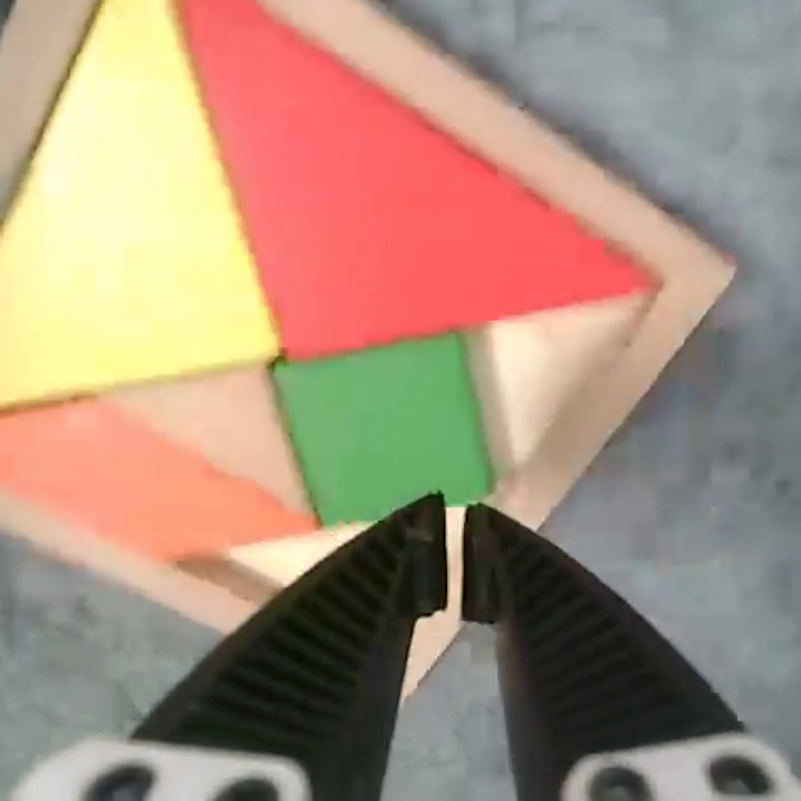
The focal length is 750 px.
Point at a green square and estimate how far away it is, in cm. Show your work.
Pixel: (381, 426)
Edge pixels: (292, 446), (481, 414)
Span in the image = √((481 − 292)² + (446 − 414)²) = 192 px
Actual span ≈ 3.7 cm
Depth = focal length × actual span ÷ span in the image = 750 × 3.7 ÷ 192 = 14.5 cm
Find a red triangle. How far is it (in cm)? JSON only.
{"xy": [381, 217], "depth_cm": 12.8}
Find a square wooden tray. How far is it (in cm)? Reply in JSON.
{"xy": [683, 316], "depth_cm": 13.9}
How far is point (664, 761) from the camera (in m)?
0.07
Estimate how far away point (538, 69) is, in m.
0.13
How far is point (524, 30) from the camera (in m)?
0.13
